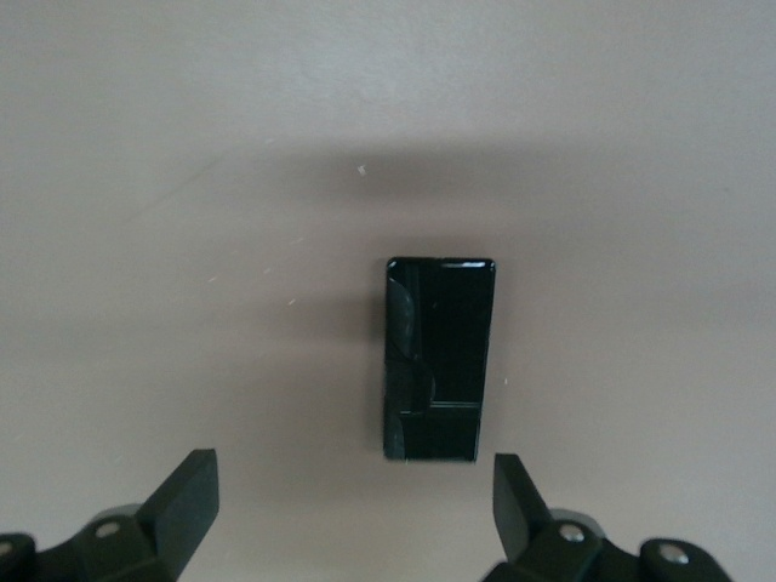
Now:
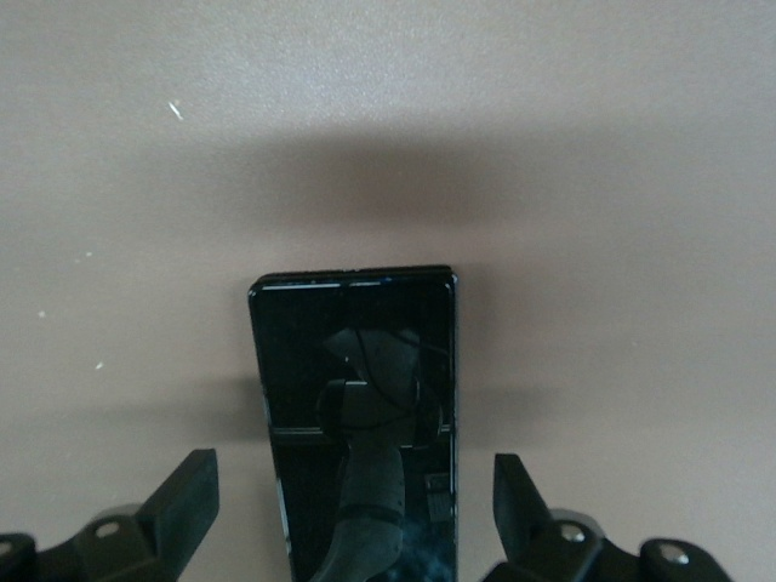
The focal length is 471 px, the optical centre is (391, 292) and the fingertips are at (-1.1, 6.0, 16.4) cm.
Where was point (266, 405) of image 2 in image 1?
[384, 335]
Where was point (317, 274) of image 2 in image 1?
[422, 258]
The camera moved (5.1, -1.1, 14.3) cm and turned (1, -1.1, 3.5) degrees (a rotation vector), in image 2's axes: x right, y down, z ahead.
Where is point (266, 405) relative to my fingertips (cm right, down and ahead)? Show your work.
In image 1: (384, 335)
Lens distortion: small
Corrected for the turn = (384, 335) rotated by (-1, 1.1, -3.5) degrees = (396, 343)
Parallax in x = 396 − 266 = 130 px
Pixels from centre = 396 − 391 = 5 px
Depth = (focal length × move right − pixels from centre × move ahead) / parallax = (471 × 5.1 − 5 × 14.3) / 130 = (2402.1 − 71.5) / 130 = 2330.6 / 130 = 17.9 cm
Right of the camera = (x − centre x) × depth / focal length = (266 − 391) × 17.9 / 471 = -4.8 cm
Down from the camera = (y − centre y) × depth / focal length = (405 − 292) × 17.9 / 471 = 4.3 cm
Offset = (right, down, depth) − fingertips = (-4.8, 4.3, 17.9) − (-1.1, 6.0, 16.4) = (-3.7, -1.7, 1.5) cm
Between the fingers? no
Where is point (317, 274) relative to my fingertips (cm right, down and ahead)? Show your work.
In image 1: (422, 258)
Lens distortion: small
Corrected for the turn = (422, 258) rotated by (-1, 1.1, -3.5) degrees = (429, 264)
Parallax in x = 429 − 317 = 112 px
Pixels from centre = 429 − 391 = 38 px
Depth = (focal length × move right − pixels from centre × move ahead) / parallax = (471 × 5.1 − 38 × 14.3) / 112 = (2402.1 − 543.4) / 112 = 1858.7 / 112 = 16.6 cm
Right of the camera = (x − centre x) × depth / focal length = (317 − 391) × 16.6 / 471 = -2.6 cm
Down from the camera = (y − centre y) × depth / focal length = (274 − 292) × 16.6 / 471 = -0.6 cm
Offset = (right, down, depth) − fingertips = (-2.6, -0.6, 16.6) − (-1.1, 6.0, 16.4) = (-1.5, -6.6, 0.2) cm
Between the fingers? no
